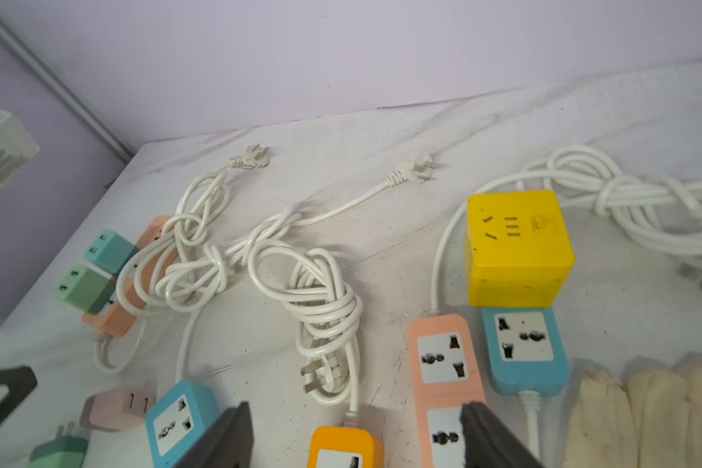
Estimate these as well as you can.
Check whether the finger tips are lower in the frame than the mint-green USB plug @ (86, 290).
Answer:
Yes
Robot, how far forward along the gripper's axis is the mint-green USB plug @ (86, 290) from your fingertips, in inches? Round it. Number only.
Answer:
10
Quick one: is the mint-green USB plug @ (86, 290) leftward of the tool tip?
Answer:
Yes
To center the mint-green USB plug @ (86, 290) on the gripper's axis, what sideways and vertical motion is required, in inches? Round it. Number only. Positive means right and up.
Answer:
[-13, -5]
